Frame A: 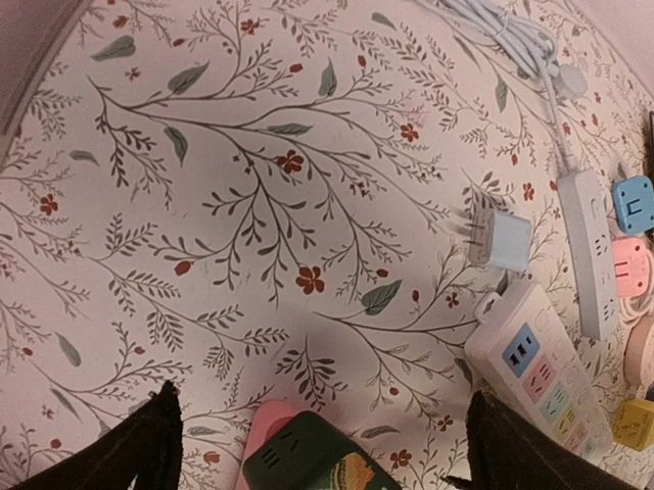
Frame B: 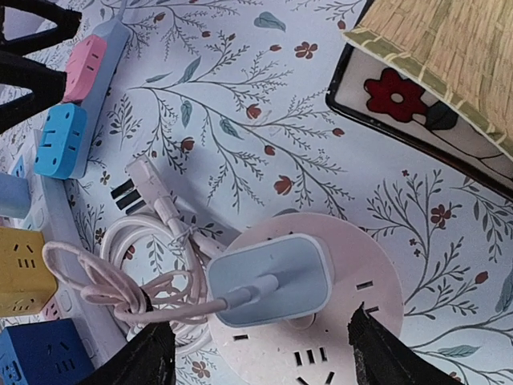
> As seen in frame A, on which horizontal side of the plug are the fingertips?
Left
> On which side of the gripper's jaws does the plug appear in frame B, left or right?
Left
